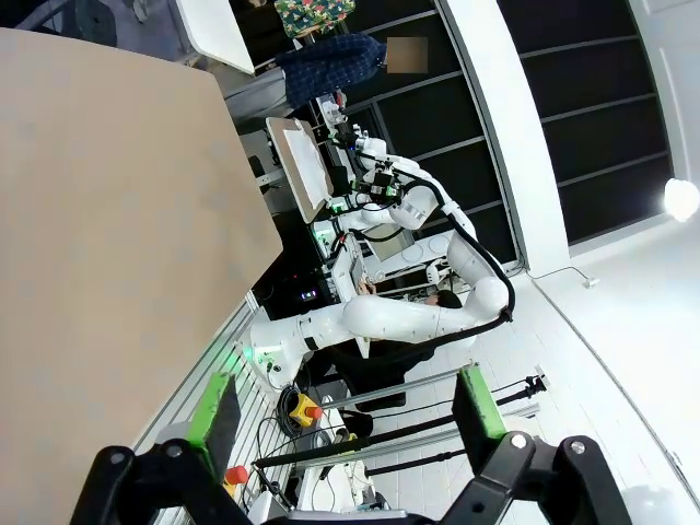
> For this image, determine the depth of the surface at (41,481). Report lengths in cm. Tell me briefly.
The estimated depth of the surface at (41,481) from the camera is 26.4 centimetres.
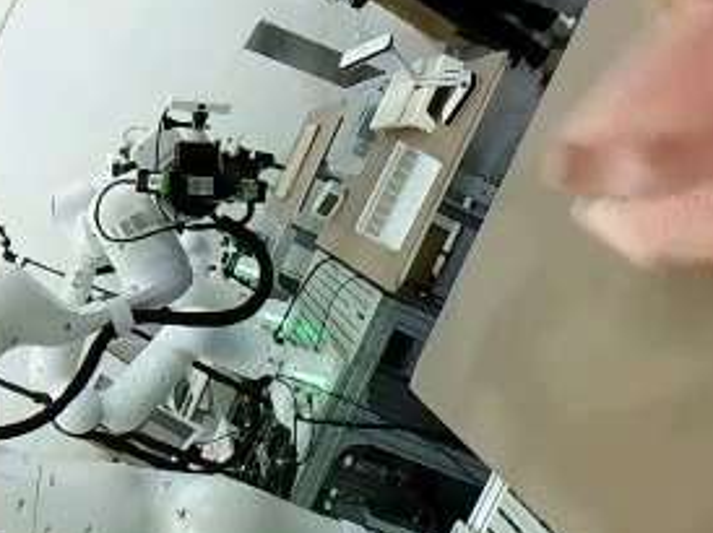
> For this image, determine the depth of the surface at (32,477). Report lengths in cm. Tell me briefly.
The estimated depth of the surface at (32,477) from the camera is 92.2 centimetres.
